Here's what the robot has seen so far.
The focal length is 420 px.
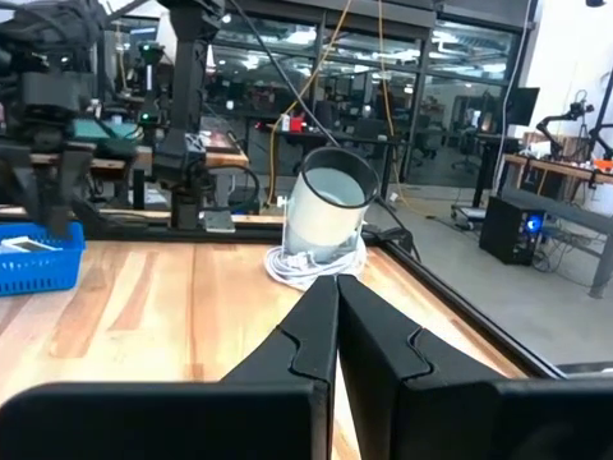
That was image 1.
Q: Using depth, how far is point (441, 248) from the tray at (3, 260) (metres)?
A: 3.59
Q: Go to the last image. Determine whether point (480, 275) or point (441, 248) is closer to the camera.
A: point (480, 275)
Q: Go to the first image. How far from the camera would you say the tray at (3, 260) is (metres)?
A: 0.47
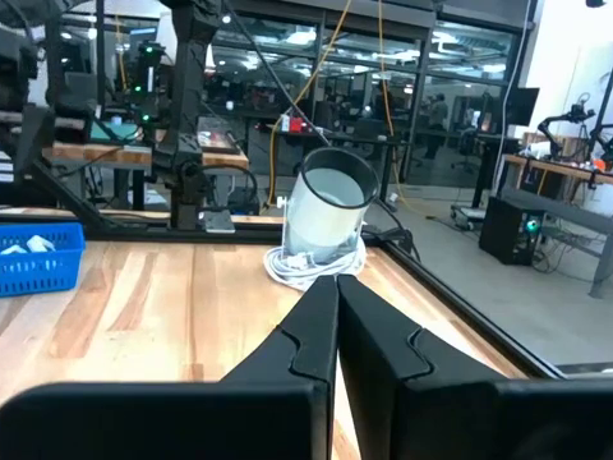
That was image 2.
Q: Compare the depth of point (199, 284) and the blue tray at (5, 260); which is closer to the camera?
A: blue tray at (5, 260)
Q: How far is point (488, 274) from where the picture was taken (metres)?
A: 3.22
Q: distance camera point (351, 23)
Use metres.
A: 4.75
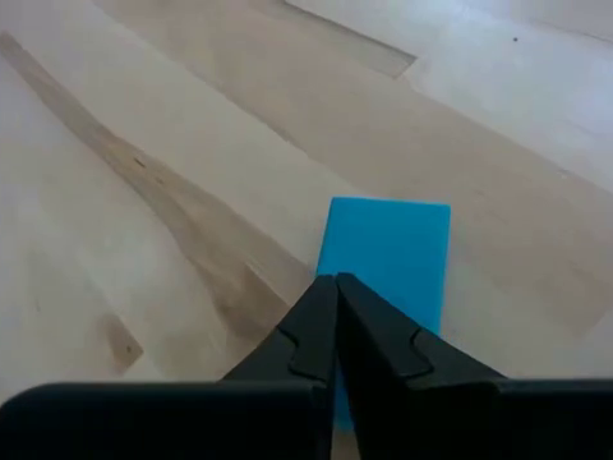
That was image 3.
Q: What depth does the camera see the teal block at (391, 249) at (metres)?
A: 0.11
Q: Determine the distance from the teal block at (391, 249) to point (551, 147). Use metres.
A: 0.07
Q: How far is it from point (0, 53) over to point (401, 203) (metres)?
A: 0.24
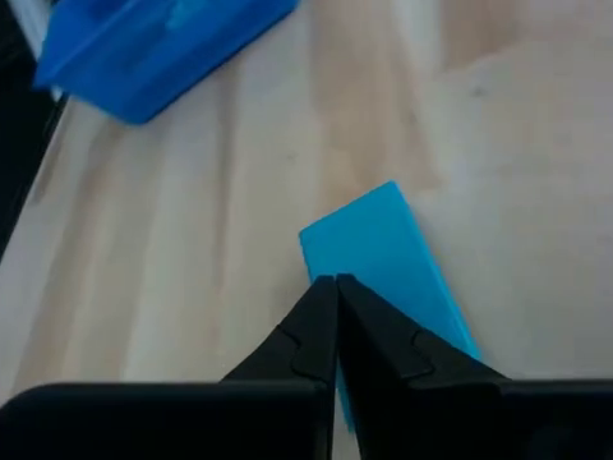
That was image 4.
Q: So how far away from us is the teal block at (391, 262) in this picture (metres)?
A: 0.11
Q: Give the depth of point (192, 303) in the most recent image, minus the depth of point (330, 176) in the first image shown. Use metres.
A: -0.44
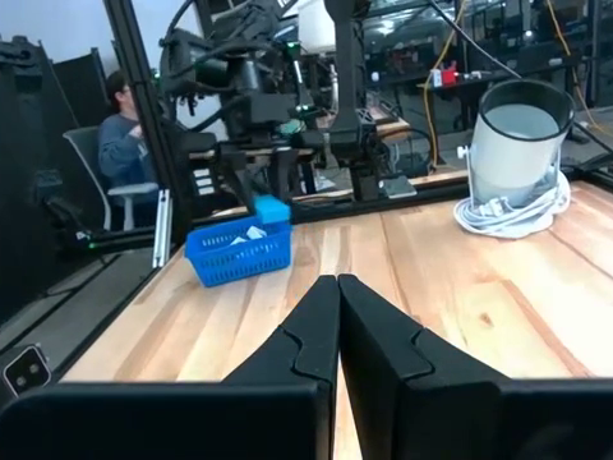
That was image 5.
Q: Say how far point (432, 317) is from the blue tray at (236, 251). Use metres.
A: 0.28
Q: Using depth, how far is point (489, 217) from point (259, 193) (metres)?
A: 0.32
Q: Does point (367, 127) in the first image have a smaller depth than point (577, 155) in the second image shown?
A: No.
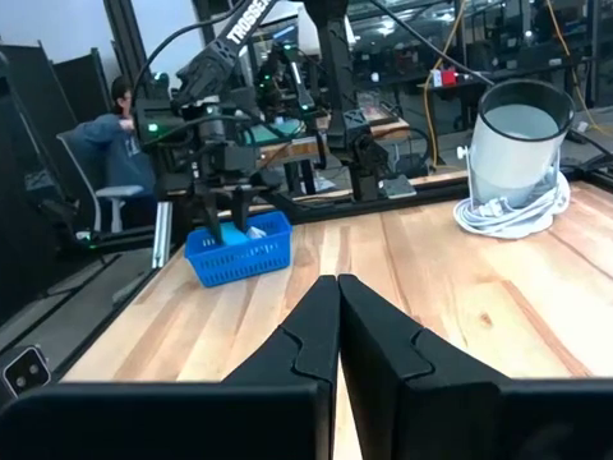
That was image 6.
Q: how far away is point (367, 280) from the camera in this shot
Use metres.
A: 0.52
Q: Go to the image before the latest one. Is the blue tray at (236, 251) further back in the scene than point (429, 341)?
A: Yes.
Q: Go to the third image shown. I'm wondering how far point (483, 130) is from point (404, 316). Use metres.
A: 0.09
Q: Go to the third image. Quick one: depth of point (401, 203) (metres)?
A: 0.12
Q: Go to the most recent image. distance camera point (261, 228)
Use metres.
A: 0.67
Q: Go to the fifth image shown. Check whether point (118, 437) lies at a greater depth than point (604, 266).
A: No.
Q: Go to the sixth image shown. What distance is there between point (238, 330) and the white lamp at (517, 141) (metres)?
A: 0.40
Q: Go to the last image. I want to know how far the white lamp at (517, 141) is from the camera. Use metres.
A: 0.49
